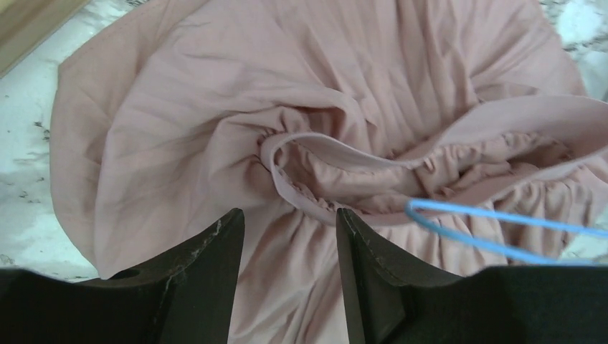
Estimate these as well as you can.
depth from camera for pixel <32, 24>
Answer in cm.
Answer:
16.0 cm
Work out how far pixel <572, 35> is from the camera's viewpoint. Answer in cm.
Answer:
32.1 cm
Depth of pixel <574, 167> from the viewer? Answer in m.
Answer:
0.225 m
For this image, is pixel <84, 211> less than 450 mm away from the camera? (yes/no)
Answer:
Yes
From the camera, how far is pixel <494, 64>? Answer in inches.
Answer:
10.7 in
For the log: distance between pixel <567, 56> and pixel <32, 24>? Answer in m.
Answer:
0.442 m
